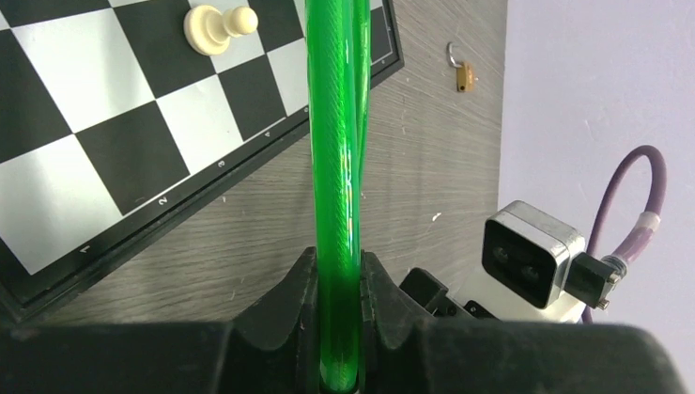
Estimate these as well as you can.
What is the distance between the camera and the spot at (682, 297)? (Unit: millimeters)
601mm
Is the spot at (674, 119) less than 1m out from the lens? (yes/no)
Yes
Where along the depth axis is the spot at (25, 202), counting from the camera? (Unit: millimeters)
132mm
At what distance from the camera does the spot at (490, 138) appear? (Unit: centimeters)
66cm
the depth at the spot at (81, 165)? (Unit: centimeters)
15cm
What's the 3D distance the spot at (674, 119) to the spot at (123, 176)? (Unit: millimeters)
740mm
